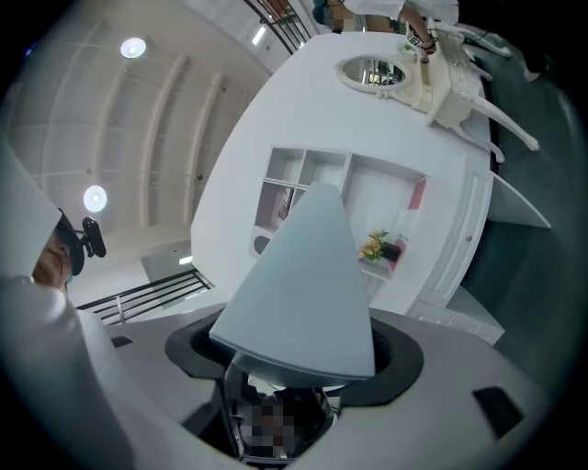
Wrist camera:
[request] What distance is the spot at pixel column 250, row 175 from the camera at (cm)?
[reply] 152.0 centimeters.
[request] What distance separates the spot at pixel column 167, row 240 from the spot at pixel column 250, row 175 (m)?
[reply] 3.641 meters.
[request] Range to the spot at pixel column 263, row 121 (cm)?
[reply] 133.1 centimeters.
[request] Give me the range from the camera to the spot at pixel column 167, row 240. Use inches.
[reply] 127.0 inches.
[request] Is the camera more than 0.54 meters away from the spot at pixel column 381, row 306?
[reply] Yes.
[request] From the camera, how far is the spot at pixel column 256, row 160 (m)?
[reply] 1.445 meters.
